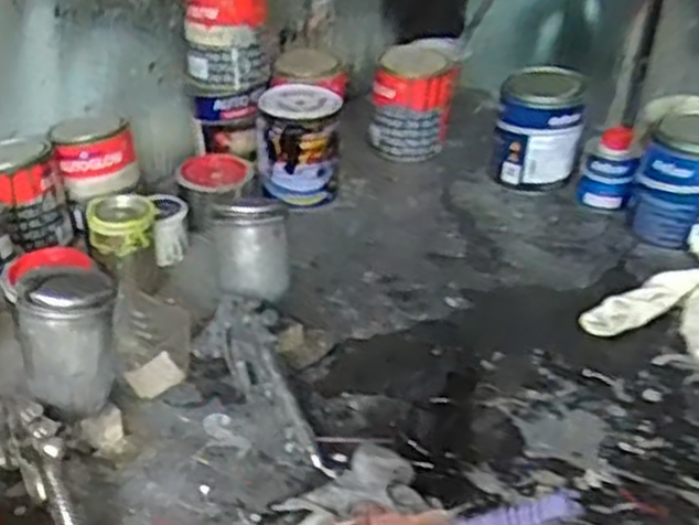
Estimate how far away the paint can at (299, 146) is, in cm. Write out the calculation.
Endpoints: (299, 83), (299, 209)
True size ≈ 17.0 cm
Apparent size = 209 − 83 = 126 px
Focal length ≈ 870 px
Depth = focal length × true size ÷ apparent size = 870 × 17.0 ÷ 126 = 117.4 cm
